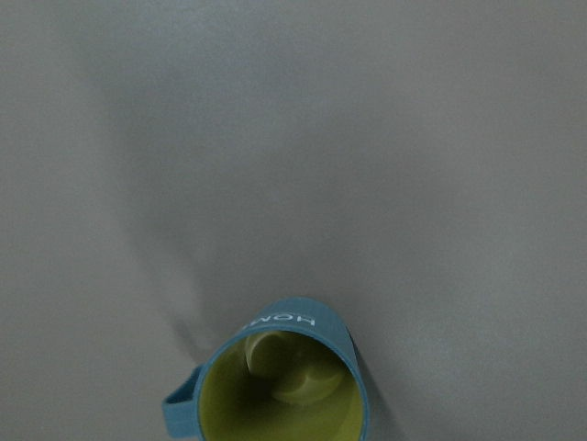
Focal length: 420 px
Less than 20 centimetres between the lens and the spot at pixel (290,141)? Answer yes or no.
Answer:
no
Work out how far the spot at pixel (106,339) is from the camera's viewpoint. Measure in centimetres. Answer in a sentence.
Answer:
The spot at pixel (106,339) is at a depth of 31.4 centimetres.
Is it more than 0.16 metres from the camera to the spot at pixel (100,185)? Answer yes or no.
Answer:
yes
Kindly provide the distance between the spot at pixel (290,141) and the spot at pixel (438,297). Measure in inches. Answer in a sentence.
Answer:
The real-world distance between the spot at pixel (290,141) and the spot at pixel (438,297) is approximately 5.9 inches.
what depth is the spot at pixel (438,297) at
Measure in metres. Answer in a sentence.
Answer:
In this image, the depth of the spot at pixel (438,297) is roughly 0.293 metres.
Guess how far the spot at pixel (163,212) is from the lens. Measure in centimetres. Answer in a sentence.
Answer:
The distance from the camera to the spot at pixel (163,212) is 31.2 centimetres.
